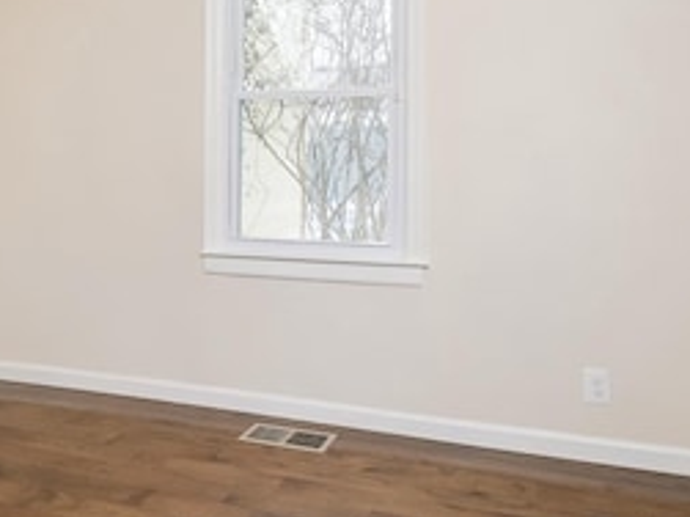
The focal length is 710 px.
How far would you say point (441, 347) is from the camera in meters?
3.03

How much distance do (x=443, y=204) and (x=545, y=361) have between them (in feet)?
2.35

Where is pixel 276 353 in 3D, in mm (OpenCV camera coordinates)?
(-326, 406, 3279)

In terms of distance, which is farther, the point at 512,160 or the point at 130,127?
the point at 130,127

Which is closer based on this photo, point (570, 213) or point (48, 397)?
point (570, 213)

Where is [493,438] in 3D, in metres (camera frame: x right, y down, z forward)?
(0.57, 0.69, 3.01)

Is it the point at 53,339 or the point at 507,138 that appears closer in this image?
the point at 507,138

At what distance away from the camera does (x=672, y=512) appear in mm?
2525

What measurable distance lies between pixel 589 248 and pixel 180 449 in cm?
178

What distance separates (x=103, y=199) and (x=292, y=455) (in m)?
1.55

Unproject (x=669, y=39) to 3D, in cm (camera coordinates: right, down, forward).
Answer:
(117, -81, 263)

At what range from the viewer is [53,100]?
346 cm

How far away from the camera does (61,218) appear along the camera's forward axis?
353 centimetres

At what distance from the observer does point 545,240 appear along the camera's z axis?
2.85 m

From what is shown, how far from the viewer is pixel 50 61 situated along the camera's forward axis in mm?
3438

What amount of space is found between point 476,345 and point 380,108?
1055 mm

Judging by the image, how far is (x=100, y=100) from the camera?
338 centimetres

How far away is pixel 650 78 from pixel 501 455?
1.54 metres

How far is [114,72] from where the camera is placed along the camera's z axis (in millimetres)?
3340

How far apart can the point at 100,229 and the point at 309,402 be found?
4.35 feet

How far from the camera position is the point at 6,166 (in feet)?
11.8
